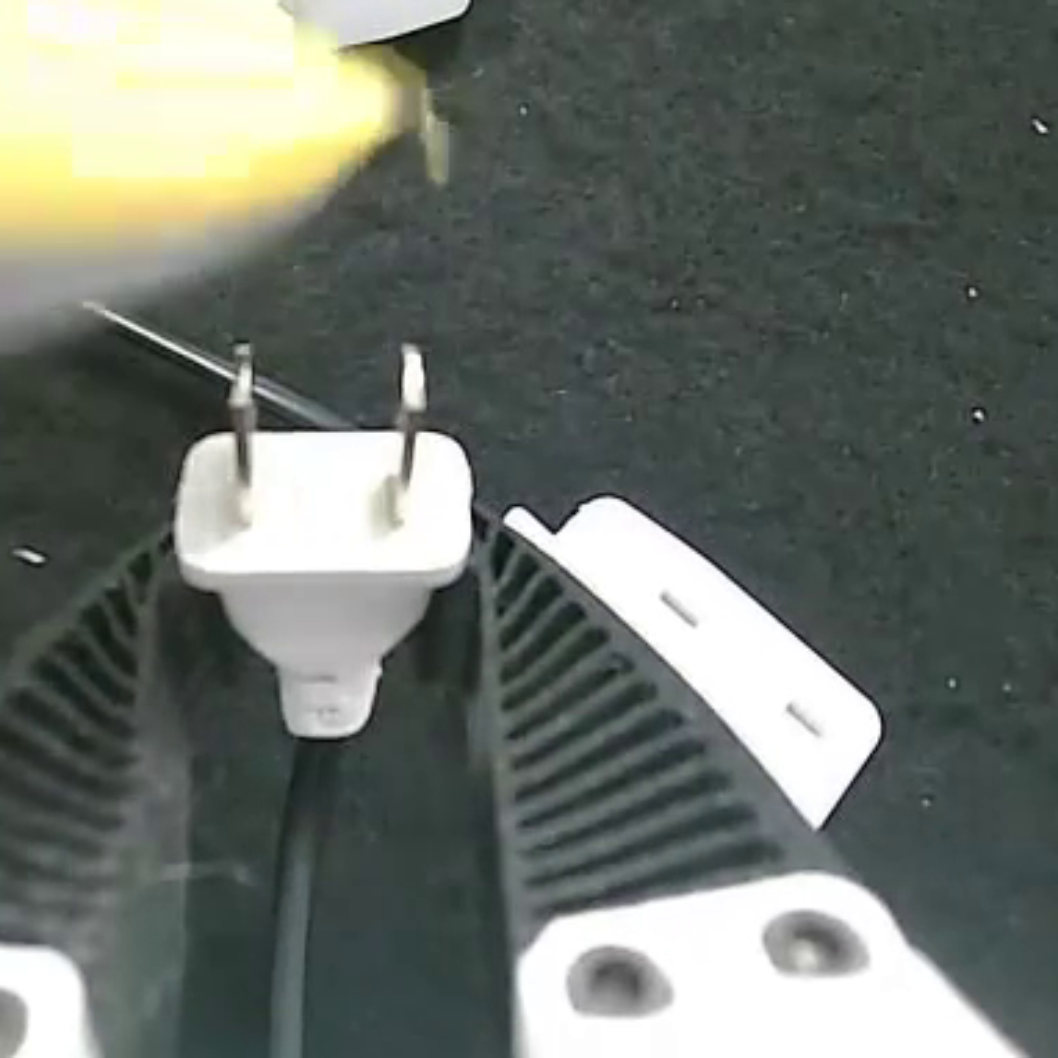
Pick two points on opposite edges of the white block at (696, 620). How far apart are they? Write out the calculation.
Real size ≈ 5.0 cm
Opposite edges: (581, 506), (855, 777)
Size in pixels = √((855 - 581)² + (777 - 506)²) = 385 px
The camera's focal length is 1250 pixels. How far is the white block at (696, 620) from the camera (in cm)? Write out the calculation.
Distance = focal length × real size / size in pixels = 1250 × 5.0 / 385 = 16.2 cm
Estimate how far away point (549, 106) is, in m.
0.215
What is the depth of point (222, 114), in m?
0.071
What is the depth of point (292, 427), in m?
0.191
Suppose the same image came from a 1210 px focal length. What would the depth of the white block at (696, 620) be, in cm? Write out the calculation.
Distance = focal length × real size / size in pixels = 1210 × 5.0 / 385 = 15.7 cm
